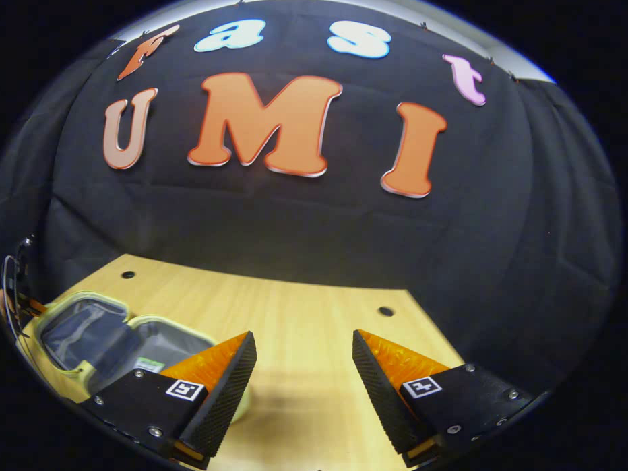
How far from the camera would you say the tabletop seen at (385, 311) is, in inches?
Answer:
22.9 in
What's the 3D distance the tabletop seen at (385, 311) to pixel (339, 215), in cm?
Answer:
34.5 cm
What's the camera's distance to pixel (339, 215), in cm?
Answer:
55.2 cm
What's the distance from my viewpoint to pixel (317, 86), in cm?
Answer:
39.2 cm
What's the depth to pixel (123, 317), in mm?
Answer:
302 mm
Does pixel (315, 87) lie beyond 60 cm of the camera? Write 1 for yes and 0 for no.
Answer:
0
